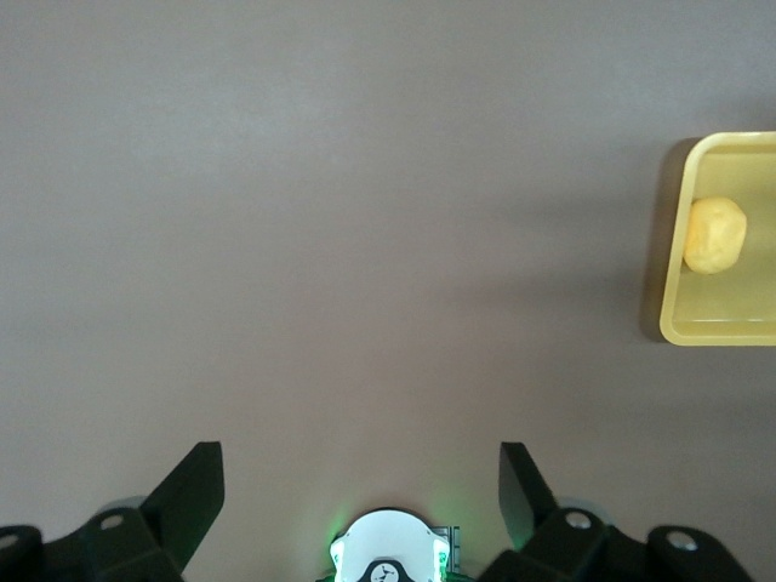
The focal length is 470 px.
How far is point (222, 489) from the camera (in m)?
0.156
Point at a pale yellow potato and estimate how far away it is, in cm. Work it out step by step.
Position in the image: (718, 221)
Edges: (709, 273), (722, 198)
Apparent size = √((722 - 709)² + (273 - 198)²) = 76 px
Physical size ≈ 9.1 cm
Distance from the camera = focal length · physical size / apparent size = 470 · 9.1 / 76 = 56.3 cm
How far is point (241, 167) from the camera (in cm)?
58.7
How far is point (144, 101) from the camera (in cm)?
57.1
